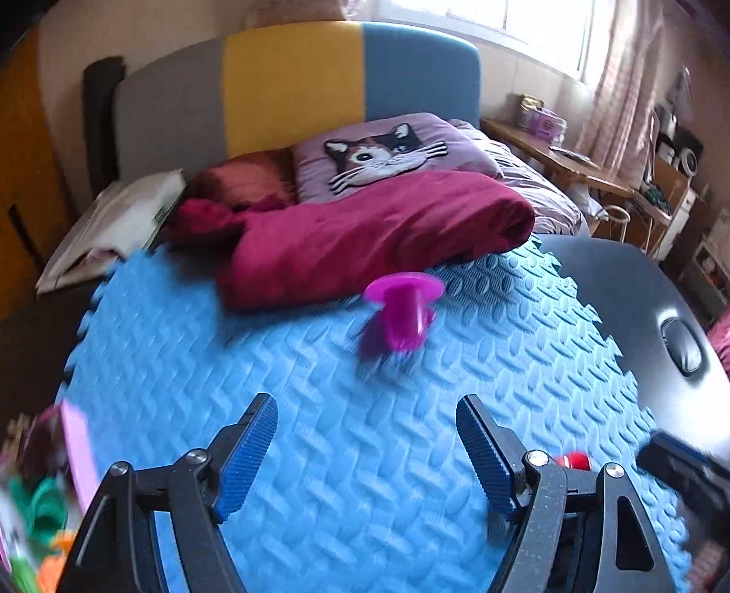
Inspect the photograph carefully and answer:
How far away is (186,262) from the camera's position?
10.68 inches

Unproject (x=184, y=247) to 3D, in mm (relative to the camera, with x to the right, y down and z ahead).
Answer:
(-207, -60, 289)

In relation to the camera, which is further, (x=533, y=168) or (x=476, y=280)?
(x=533, y=168)

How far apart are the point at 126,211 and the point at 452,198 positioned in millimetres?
544

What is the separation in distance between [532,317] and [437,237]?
11.8 centimetres

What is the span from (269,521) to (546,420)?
0.652 ft

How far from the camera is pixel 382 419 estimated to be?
17.3 cm

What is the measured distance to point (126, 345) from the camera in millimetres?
196

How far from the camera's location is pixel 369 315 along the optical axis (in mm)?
232

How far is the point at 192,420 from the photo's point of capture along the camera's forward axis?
0.526 feet

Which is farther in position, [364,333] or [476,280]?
[476,280]

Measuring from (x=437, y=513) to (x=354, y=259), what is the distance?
197mm

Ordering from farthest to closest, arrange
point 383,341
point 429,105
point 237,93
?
point 429,105 → point 237,93 → point 383,341

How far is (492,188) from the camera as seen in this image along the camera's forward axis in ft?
0.866

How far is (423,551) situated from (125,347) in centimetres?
27.9

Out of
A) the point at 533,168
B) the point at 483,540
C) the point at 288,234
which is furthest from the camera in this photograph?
the point at 533,168

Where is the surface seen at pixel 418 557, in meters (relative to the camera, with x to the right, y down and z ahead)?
(0.030, 0.143, 0.111)

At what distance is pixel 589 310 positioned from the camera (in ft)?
0.845

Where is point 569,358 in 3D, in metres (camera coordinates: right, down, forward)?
(0.184, 0.052, 0.212)

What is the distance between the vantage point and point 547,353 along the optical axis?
0.214 metres

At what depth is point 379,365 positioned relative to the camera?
20.1cm

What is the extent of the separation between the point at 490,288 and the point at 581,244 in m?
0.273

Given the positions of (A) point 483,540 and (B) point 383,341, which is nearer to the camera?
(A) point 483,540
